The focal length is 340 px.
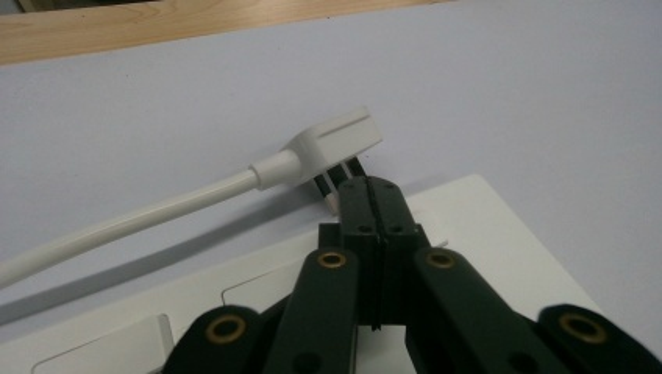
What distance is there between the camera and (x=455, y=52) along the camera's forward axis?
0.243 meters

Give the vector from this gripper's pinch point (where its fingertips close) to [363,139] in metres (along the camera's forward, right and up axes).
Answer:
(0.018, 0.003, 0.026)

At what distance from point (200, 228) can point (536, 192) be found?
0.160 m

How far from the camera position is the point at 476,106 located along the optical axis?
0.207 metres

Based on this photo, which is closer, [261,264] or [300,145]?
[261,264]

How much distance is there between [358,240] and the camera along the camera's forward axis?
7.9 cm

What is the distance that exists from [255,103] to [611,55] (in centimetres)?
28.9

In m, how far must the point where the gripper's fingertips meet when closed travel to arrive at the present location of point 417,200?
0.025

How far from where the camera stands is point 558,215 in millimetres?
163

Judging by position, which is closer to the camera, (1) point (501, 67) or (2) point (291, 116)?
(2) point (291, 116)

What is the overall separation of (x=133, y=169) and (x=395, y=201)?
11.8 centimetres

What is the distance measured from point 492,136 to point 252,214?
14.1 cm

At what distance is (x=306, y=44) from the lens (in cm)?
22.3

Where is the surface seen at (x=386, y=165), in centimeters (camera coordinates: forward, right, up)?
(16.7, 2.7, 1.1)

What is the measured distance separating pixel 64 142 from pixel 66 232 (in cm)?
4.9

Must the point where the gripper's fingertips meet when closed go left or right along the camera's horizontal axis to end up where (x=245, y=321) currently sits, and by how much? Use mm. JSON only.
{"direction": "left", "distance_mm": 24}

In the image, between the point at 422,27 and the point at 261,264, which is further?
the point at 422,27

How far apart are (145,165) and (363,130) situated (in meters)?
0.097

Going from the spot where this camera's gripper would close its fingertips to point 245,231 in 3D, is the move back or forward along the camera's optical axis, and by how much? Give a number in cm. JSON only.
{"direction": "forward", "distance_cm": 2.2}

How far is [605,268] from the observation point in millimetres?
148

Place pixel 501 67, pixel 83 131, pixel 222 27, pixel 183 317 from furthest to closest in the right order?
1. pixel 222 27
2. pixel 501 67
3. pixel 83 131
4. pixel 183 317

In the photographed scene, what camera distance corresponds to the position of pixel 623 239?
0.159 m

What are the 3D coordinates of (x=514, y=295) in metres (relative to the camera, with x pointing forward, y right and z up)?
(0.107, 0.058, -0.035)

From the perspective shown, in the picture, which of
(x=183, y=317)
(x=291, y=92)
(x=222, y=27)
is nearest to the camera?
(x=183, y=317)

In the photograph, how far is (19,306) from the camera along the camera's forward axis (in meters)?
0.110

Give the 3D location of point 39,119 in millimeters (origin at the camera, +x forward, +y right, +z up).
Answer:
(157, -136, 32)

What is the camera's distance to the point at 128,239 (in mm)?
128
